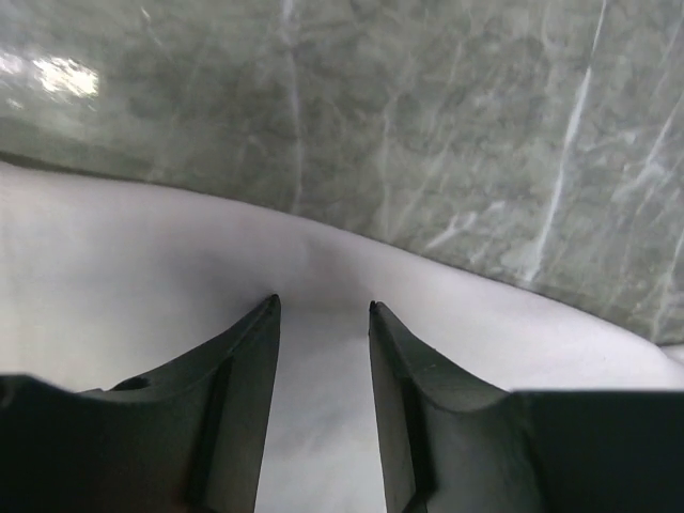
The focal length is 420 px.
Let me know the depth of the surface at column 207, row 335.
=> about 15cm
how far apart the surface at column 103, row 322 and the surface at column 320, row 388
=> about 9cm
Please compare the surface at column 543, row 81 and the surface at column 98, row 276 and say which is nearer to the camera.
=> the surface at column 98, row 276
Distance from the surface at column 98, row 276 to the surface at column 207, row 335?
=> about 4cm
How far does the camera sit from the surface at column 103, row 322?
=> about 13cm
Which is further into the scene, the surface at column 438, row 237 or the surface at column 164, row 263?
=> the surface at column 438, row 237
